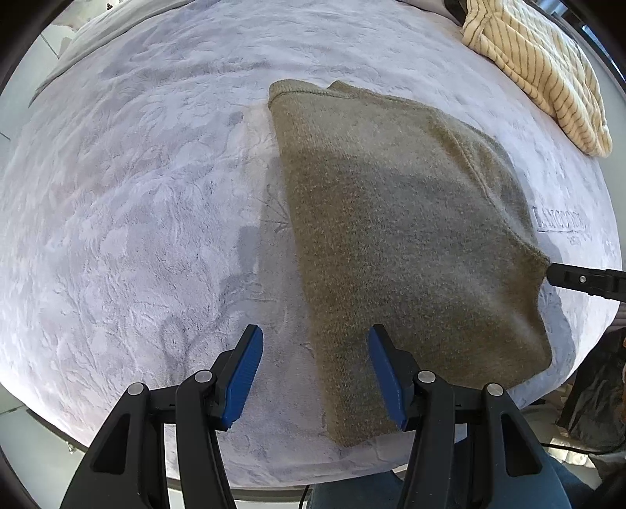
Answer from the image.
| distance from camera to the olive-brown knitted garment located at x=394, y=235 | 0.142 m |
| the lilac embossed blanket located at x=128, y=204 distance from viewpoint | 0.171 m |
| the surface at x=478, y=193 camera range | 0.158 m |
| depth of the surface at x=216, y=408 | 0.062 m |
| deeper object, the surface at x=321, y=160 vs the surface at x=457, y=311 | the surface at x=321, y=160 |
